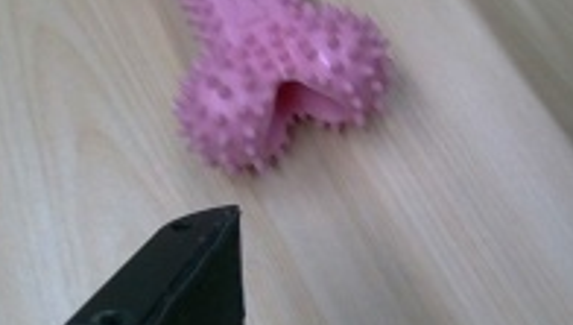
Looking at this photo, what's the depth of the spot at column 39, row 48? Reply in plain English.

Depth: 21.7 centimetres.

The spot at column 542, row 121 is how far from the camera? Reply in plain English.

It's about 17.4 centimetres away.

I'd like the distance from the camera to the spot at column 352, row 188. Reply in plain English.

Somewhere near 17.6 centimetres.

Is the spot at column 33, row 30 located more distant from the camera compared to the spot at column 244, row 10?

Yes

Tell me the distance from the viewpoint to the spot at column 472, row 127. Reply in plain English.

Approximately 17.7 centimetres.

